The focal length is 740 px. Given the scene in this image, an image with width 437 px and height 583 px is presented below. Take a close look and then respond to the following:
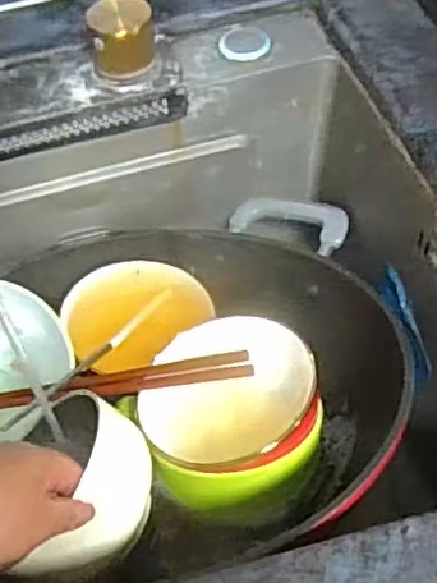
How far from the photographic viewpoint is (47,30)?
1.954 ft

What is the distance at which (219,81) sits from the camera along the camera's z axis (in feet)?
1.90

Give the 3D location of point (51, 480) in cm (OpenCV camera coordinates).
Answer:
(-8.8, 9.9, 37.6)

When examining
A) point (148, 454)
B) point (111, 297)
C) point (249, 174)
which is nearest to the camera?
point (148, 454)

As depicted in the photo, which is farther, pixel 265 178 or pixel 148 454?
pixel 265 178

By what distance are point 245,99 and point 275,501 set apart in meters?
0.31

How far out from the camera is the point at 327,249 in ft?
1.99

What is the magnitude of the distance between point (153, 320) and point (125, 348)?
1.44 inches

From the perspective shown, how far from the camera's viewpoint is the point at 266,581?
32.0 centimetres

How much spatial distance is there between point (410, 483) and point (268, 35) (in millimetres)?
357

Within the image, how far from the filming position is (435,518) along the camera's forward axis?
33.8 cm

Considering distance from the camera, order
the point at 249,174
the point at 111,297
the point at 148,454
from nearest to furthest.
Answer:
the point at 148,454 → the point at 111,297 → the point at 249,174

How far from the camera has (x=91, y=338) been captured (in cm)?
58.2

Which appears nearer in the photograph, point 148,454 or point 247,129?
point 148,454

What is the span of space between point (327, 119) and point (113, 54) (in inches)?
7.02

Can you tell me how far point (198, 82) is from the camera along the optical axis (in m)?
0.57

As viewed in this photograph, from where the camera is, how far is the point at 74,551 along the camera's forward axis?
40.2cm

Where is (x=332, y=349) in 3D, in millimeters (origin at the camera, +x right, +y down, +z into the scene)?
(89, 46, 580)

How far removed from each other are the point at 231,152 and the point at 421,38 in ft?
0.53

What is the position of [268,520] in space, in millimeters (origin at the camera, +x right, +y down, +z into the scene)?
(35, 156, 489)

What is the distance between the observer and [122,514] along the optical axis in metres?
0.43

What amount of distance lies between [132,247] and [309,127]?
180 mm
